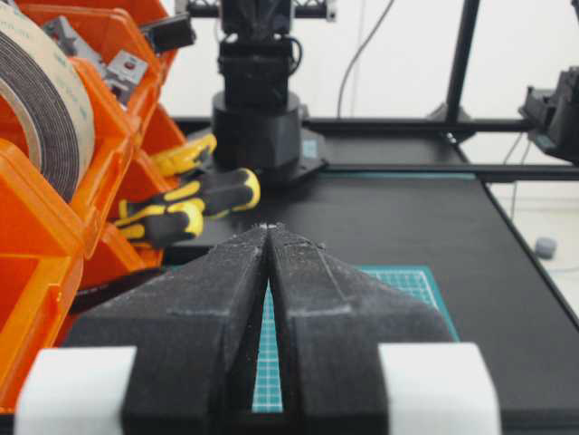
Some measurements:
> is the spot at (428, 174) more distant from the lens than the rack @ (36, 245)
Yes.
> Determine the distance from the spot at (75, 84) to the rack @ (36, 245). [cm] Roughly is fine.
7 centimetres.
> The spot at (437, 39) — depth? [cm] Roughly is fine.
182 centimetres.
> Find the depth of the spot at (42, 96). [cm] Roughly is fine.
22 centimetres.
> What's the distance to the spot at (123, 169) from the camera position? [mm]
289 millimetres.
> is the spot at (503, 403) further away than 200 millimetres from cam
No.
